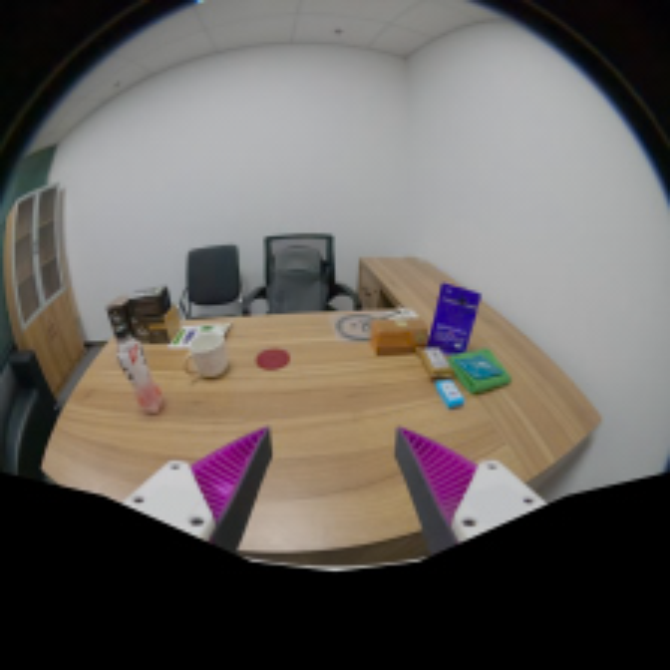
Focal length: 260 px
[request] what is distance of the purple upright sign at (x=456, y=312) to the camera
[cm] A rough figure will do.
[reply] 68 centimetres
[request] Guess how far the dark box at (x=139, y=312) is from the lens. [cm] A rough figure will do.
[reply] 64 centimetres
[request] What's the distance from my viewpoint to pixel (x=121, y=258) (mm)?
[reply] 1531 millimetres
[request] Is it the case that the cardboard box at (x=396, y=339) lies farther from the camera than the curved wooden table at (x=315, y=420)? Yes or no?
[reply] Yes
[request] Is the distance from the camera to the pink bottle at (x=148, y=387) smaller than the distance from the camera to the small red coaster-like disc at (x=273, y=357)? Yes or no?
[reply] Yes
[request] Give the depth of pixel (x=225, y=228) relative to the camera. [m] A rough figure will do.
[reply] 1.66 metres
